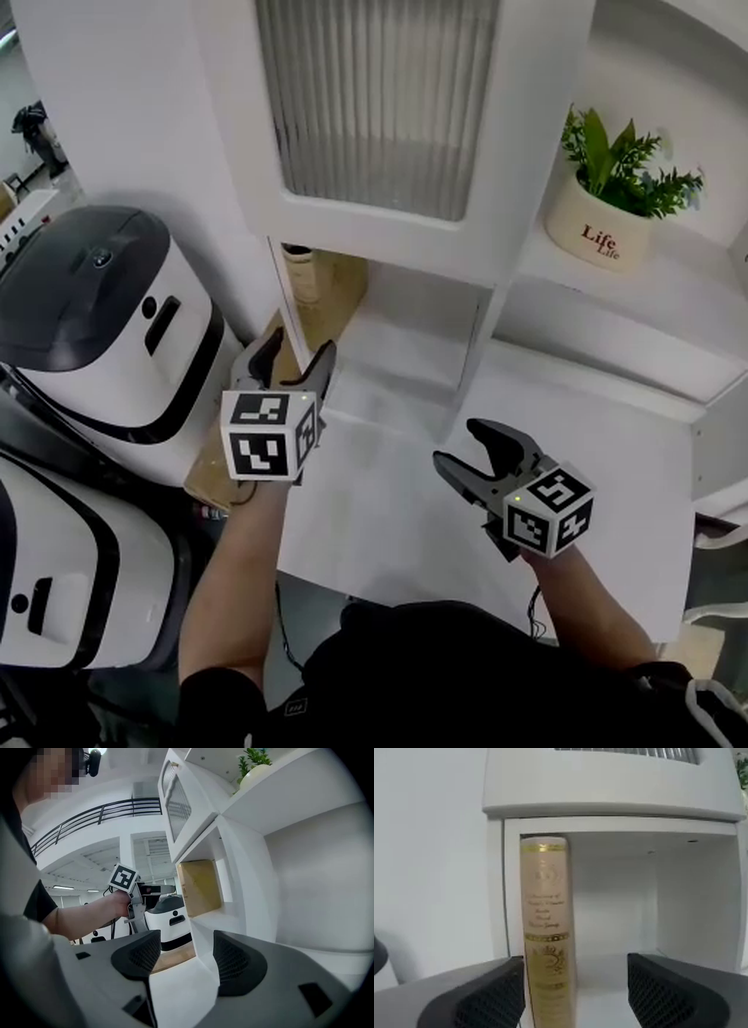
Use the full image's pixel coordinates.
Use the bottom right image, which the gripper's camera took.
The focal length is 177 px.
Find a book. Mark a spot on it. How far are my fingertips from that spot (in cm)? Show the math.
Where the fingertips would meet: at (589, 949), depth ≈ 11.0 cm
Book: at (548, 943), depth ≈ 15.0 cm
Ahead = object depth − fingertip depth = 15.0 − 11.0 = 4.0 cm
Right of the fingertips ≈ -3.4 cm
Down from the fingertips ≈ 1.4 cm
Distance = √(ahead² + right² + down²) = √(4.0² + (-3.4)² + 1.4²) = 5.4 cm
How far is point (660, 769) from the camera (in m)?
0.159
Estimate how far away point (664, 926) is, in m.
0.360
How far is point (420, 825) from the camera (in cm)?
46.9
